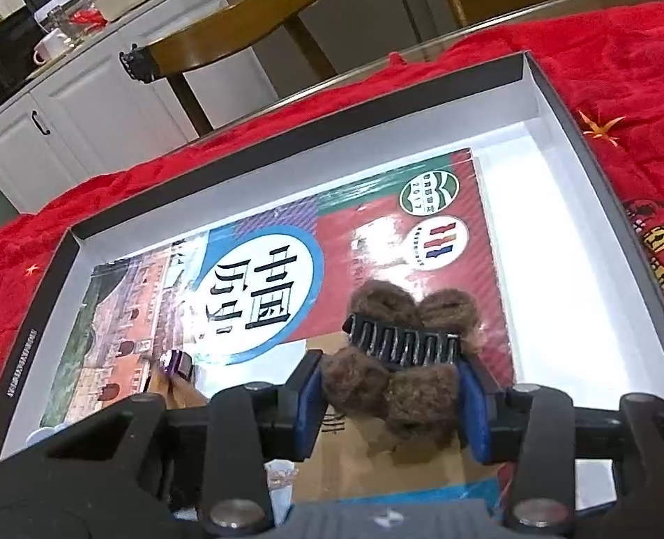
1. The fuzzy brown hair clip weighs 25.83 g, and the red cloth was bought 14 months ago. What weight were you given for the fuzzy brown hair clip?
25.83 g
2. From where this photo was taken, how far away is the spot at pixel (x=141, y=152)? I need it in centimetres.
Approximately 185.1 centimetres.
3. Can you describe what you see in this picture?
My gripper is holding a fuzzy brown hair clip with black teeth over a shallow white box with a dark rim, which has a colourful book with Chinese writing in it and sits on a red cloth.
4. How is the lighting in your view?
It is bright, with some glare on the shiny cover and the right side of the box.
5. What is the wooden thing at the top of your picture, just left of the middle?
The back of a chair
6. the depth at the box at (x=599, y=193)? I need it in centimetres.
Approximately 17.0 centimetres.
